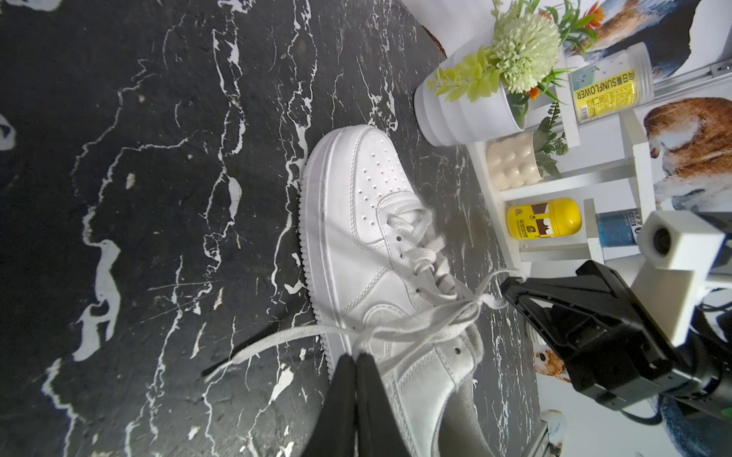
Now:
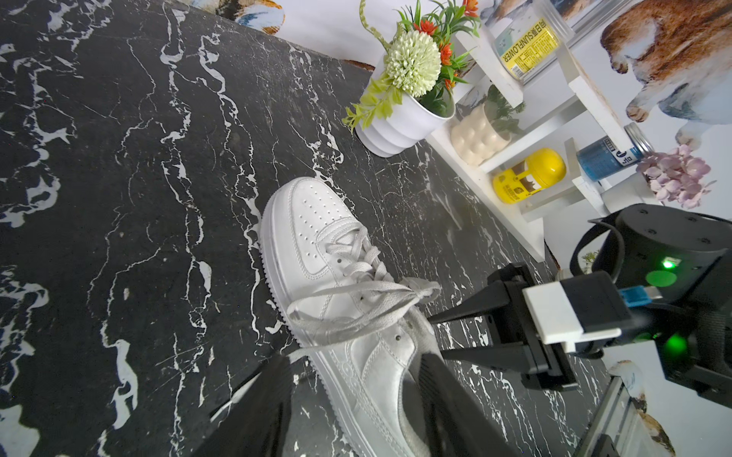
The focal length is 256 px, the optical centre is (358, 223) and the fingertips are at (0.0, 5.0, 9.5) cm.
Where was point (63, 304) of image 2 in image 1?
[36, 160]
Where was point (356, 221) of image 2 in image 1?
[418, 201]
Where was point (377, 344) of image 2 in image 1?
[430, 350]
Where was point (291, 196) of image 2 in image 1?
[358, 143]
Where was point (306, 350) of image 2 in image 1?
[331, 328]
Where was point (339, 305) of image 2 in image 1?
[388, 290]
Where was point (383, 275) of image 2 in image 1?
[446, 273]
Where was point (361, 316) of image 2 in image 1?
[416, 312]
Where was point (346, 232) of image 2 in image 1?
[411, 208]
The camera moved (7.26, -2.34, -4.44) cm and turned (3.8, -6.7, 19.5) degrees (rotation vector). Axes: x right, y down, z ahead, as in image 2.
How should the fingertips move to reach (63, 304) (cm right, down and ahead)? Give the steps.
Match in image 1: (36, 160)
Lens distortion: small
With the camera's turn undone = (36, 160) rotated by (-3.8, 6.7, -19.5) degrees = (104, 276)
Parallax in x = 104 − 63 = 41 px
Pixels from centre = 104 − 358 = -254 px
Depth = (focal length × move right − pixels from centre × move ahead) / parallax = (256 × 7.26 − (-254) × (-4.44)) / 41 = (1858.56 − 1127.76) / 41 = 730.8 / 41 = 17.8 cm
Right of the camera ≈ -20.6 cm
Down from the camera ≈ 5.3 cm
From the fingertips = (right, down, depth) − fingertips = (-20.6, 5.3, 17.8) − (0.0, 5.0, 9.5) = (-20.6, 0.3, 8.3) cm
Between the fingers? no
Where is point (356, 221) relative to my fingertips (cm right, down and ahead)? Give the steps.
Match in image 1: (418, 201)
Lens distortion: small
With the camera's turn undone = (418, 201) rotated by (-3.8, 6.7, -19.5) degrees = (441, 193)
Parallax in x = 441 − 356 = 85 px
Pixels from centre = 441 − 358 = 83 px
Depth = (focal length × move right − pixels from centre × move ahead) / parallax = (256 × 7.26 − 83 × (-4.44)) / 85 = (1858.56 − (-368.52)) / 85 = 2227.08 / 85 = 26.2 cm
Right of the camera = (x − centre x) × depth / focal length = (356 − 358) × 26.2 / 256 = -0.2 cm
Down from the camera = (y − centre y) × depth / focal length = (221 − 223) × 26.2 / 256 = -0.2 cm
From the fingertips = (right, down, depth) − fingertips = (-0.2, -0.2, 26.2) − (0.0, 5.0, 9.5) = (-0.2, -5.2, 16.7) cm
Between the fingers? no
